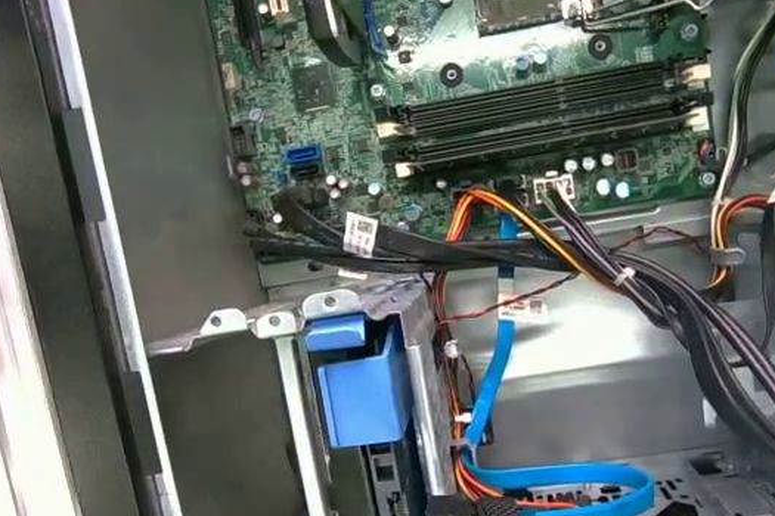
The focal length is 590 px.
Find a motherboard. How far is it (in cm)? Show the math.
Position in the image: (402, 71)
Opposite edges: (223, 86), (707, 86)
Span in the image = 707 - 223 = 484 px
True span ~ 24.5 cm
Distance from the camera = focal length * true span / span in the image = 590 * 24.5 / 484 = 29.9 cm
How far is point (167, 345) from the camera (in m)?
0.185
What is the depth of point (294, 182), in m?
0.314
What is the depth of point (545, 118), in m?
0.295
